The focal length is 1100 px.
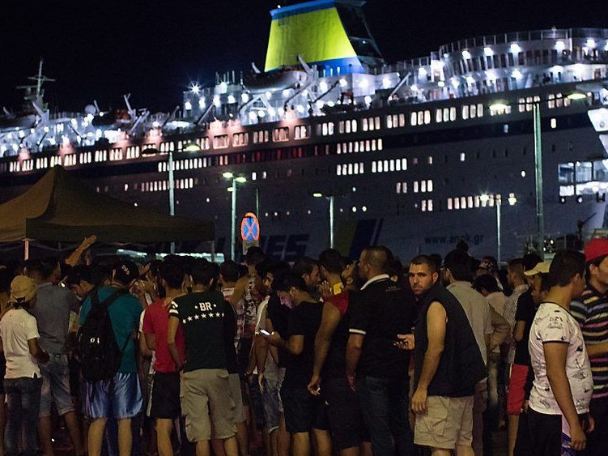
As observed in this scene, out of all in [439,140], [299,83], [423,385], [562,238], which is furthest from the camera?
[299,83]

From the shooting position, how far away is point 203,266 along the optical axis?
887cm

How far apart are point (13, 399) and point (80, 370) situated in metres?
0.82

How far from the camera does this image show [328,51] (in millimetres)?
64385

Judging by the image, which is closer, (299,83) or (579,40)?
(579,40)

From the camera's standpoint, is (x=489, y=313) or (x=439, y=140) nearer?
(x=489, y=313)

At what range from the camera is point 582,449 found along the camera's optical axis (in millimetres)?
6571

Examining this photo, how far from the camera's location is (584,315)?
7.05 metres

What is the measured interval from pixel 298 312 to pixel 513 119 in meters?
43.4

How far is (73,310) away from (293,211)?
48373 mm

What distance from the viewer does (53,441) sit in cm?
1185

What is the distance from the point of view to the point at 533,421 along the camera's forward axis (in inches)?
266

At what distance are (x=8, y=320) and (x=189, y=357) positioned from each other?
6.56ft

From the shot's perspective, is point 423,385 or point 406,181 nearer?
point 423,385

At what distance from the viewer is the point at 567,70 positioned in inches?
2005

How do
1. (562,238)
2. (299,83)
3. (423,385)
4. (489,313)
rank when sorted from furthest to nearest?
(299,83) → (562,238) → (489,313) → (423,385)

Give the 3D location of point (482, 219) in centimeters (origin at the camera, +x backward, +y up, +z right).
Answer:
(-5149, 38, 833)

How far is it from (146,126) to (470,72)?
2532 centimetres

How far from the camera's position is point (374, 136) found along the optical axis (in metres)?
56.6

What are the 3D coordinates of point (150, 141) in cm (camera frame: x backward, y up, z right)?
(-6903, 548, -967)

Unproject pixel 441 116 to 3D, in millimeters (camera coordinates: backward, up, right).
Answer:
(-53412, 5410, 6657)

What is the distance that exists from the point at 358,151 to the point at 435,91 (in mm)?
5028

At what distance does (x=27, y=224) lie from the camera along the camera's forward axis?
13531 mm
